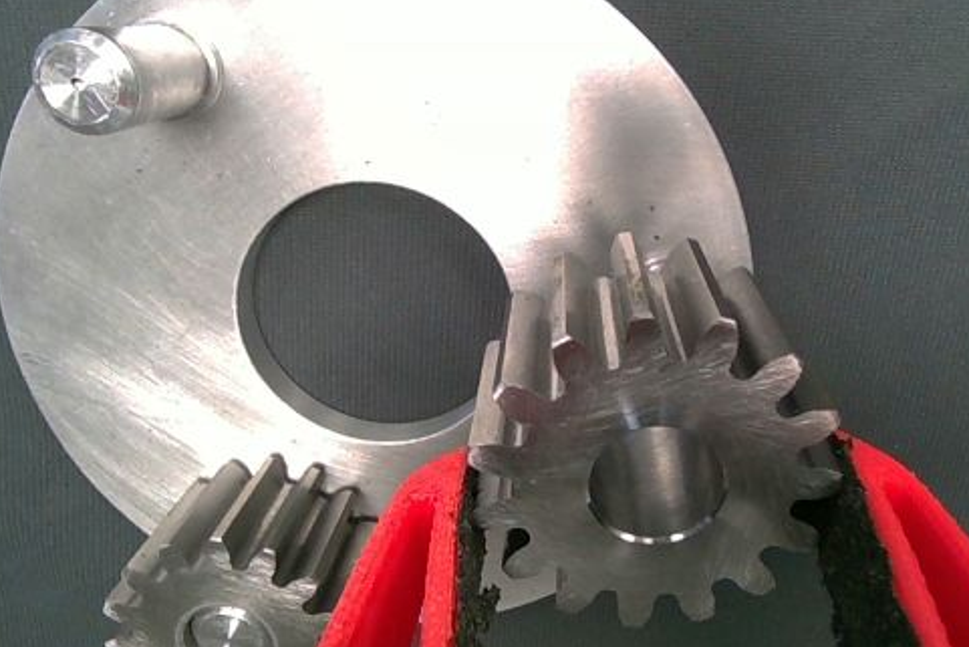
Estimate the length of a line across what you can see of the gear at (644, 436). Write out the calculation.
Real span ≈ 3.7 cm
Edges: (497, 527), (787, 349)
Span in pixels = √((787 − 497)² + (527 − 349)²) = 340 px
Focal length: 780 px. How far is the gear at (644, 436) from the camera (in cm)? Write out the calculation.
Depth = focal length × real span / span in pixels = 780 × 3.7 / 340 = 8.5 cm
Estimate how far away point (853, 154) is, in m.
0.140
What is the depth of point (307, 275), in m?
0.147
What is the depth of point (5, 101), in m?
0.136
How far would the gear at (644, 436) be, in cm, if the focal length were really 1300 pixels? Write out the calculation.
Depth = focal length × real span / span in pixels = 1300 × 3.7 / 340 = 14.1 cm
